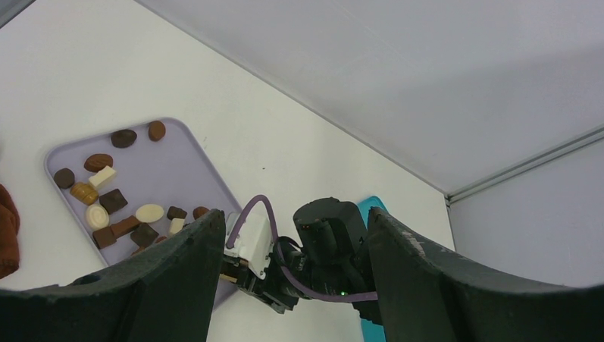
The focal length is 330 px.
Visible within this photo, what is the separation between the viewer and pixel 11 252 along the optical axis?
13.80 inches

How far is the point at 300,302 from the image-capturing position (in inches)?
22.12

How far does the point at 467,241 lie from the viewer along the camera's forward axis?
102.4 cm

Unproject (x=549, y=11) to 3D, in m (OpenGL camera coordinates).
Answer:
(0.477, 0.308, -0.632)

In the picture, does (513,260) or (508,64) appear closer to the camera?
(508,64)

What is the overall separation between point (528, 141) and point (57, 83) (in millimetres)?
1070

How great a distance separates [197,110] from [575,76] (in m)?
0.825

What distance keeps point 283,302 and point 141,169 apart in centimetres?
29.0

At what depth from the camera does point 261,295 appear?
1.317ft

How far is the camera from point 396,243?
4.07 inches

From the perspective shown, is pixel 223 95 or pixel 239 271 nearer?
pixel 239 271

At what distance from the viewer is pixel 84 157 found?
0.455 meters

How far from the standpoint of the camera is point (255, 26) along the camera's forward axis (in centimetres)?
70.1

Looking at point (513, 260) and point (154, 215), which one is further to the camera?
point (513, 260)

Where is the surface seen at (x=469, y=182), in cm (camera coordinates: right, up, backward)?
(54.1, -3.7, -105.7)

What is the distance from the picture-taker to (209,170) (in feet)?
1.871

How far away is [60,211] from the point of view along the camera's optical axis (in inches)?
16.10

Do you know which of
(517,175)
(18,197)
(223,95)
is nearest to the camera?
(18,197)

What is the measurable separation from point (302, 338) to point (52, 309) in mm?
551

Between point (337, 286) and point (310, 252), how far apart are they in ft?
0.153

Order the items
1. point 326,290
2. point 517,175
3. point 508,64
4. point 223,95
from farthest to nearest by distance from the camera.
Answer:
point 517,175 > point 508,64 > point 223,95 > point 326,290

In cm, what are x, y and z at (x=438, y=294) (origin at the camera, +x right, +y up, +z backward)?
(3.1, -2.8, -7.4)

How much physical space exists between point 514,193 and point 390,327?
1.045m
